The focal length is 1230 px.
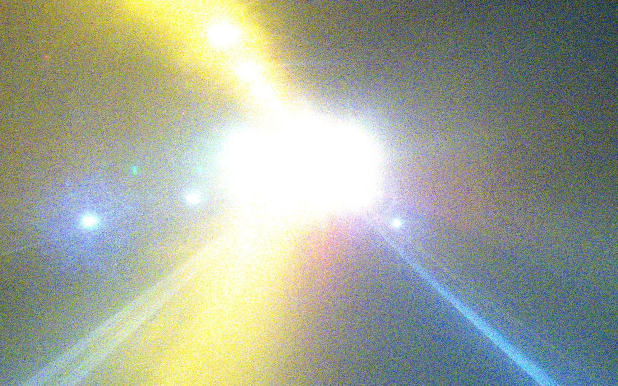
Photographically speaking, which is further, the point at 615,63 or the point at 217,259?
the point at 217,259

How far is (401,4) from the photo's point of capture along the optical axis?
26934mm

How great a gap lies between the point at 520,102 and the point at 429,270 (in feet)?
13.6

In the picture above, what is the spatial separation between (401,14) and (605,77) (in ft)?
47.1

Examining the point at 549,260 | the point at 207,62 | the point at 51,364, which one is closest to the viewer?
the point at 51,364

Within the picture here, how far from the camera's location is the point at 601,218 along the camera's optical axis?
1466 centimetres

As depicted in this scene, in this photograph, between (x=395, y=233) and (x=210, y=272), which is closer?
(x=210, y=272)

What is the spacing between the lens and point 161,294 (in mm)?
14688

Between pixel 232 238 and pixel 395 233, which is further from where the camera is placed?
pixel 395 233

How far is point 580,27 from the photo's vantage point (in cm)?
1555

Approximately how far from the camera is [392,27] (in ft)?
102

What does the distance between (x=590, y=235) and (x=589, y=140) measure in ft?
4.02

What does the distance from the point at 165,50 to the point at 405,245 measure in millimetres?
14651

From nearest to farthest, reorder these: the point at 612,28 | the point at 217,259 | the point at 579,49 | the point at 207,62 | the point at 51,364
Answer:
the point at 51,364 → the point at 612,28 → the point at 579,49 → the point at 217,259 → the point at 207,62

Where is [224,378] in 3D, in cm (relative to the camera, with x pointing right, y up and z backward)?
(-63, -136, -905)

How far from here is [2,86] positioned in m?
26.6

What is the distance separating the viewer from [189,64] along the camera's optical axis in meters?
42.1

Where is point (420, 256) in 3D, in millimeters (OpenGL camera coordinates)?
(1901, -1084, -21009)

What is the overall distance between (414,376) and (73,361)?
271 centimetres

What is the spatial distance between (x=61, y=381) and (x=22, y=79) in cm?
2072

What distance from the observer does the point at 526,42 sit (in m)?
19.5

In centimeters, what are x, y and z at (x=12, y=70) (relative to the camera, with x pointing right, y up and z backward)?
(-652, 268, -2707)

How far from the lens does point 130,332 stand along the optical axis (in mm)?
11419
